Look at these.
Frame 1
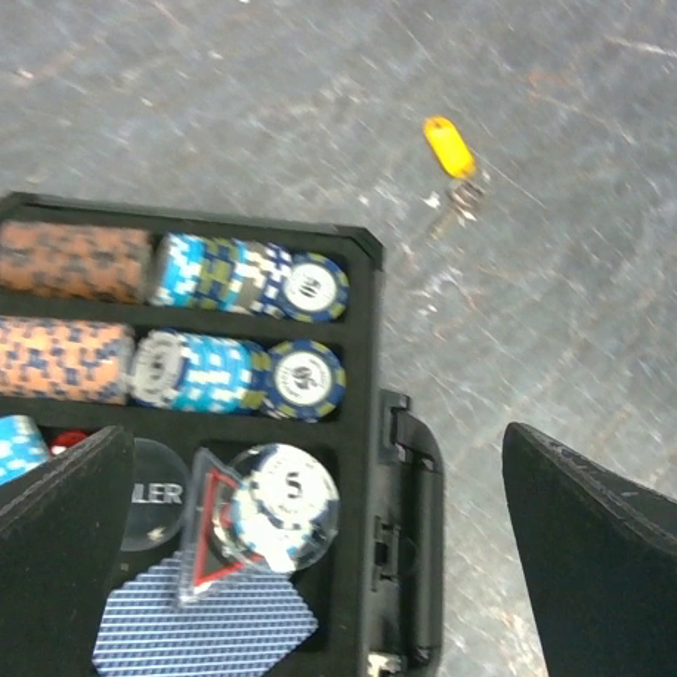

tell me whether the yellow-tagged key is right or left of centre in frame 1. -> right
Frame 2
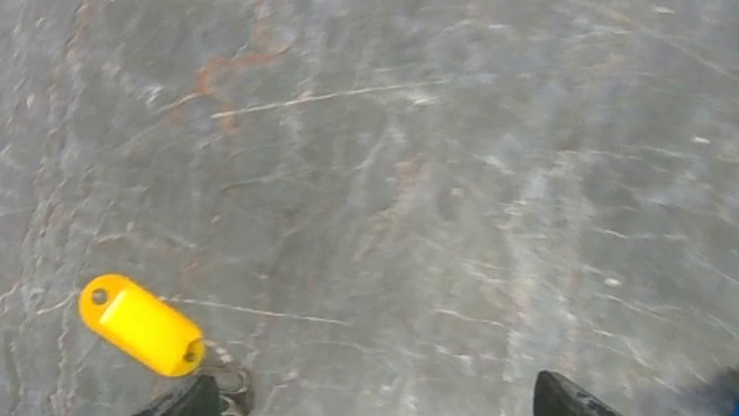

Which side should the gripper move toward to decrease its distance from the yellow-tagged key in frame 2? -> left
